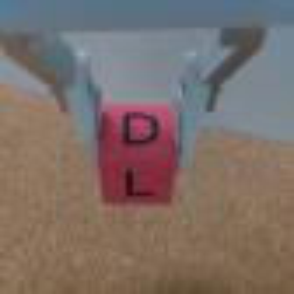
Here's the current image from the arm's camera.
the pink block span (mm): 50
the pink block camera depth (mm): 167
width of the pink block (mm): 35
